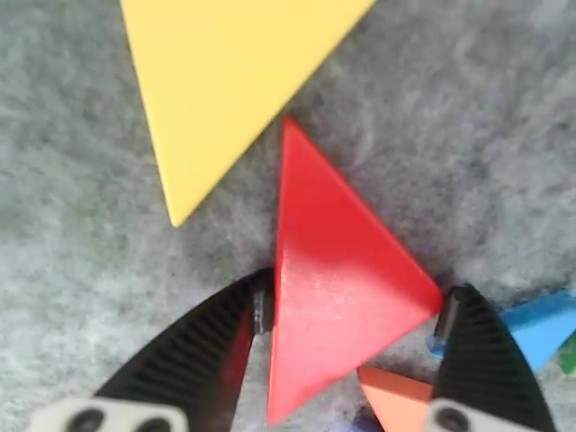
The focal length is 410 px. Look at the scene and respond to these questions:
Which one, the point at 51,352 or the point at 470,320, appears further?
the point at 51,352

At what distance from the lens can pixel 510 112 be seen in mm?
91

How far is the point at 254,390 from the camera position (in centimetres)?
14.2

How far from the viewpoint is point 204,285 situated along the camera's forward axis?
118 millimetres

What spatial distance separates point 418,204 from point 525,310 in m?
0.05

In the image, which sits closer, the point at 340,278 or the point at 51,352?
the point at 340,278

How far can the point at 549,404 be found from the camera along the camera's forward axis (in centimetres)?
14.6

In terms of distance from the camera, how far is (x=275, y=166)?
98 mm

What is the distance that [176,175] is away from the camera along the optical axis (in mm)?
91

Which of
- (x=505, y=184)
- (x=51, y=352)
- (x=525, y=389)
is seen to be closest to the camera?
(x=525, y=389)

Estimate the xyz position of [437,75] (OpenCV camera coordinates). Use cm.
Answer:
(3.3, -2.9, 8.7)

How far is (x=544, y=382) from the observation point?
0.14 metres

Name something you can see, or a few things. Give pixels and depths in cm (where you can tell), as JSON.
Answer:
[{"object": "yellow triangle", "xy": [226, 81]}, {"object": "red triangle", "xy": [333, 280], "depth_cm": 10.7}]

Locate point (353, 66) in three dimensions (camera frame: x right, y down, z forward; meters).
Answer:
(0.015, -0.031, 0.086)

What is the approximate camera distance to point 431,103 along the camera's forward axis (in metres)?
0.09

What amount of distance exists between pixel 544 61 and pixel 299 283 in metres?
0.07

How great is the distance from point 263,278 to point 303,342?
0.03 metres
